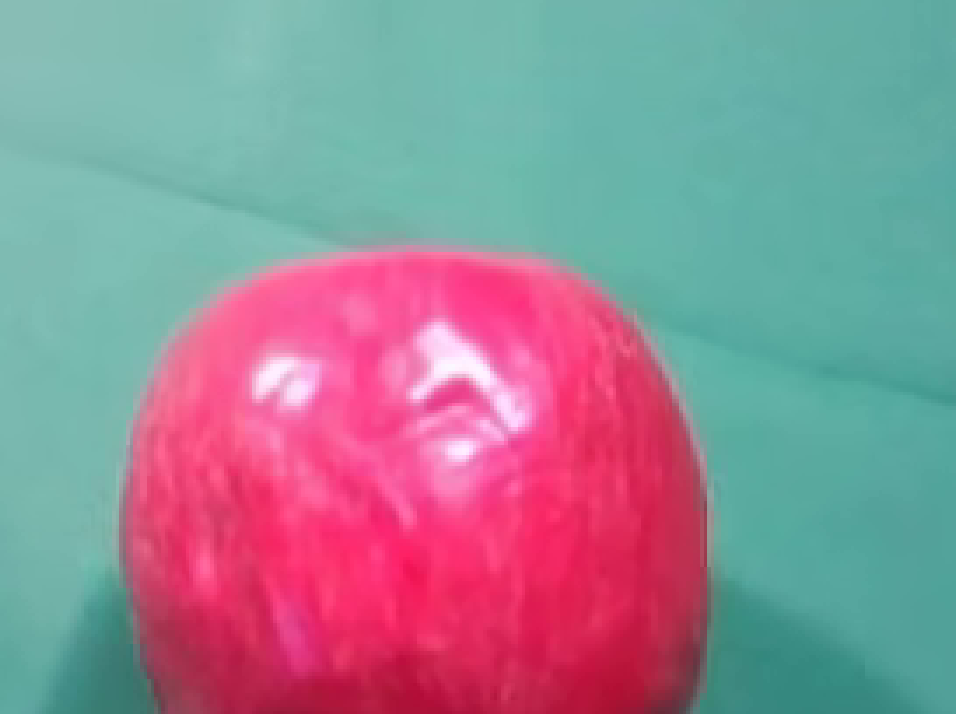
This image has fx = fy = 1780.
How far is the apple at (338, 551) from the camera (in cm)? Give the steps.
Actual span: about 7.1 cm
Opposite edges: (120, 551), (705, 551)
Span in the image = 705 - 120 = 585 px
Depth = focal length * actual span / span in the image = 1780 * 7.1 / 585 = 21.6 cm
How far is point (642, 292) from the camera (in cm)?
28.8
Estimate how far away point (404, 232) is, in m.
0.290
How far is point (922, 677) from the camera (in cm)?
27.3
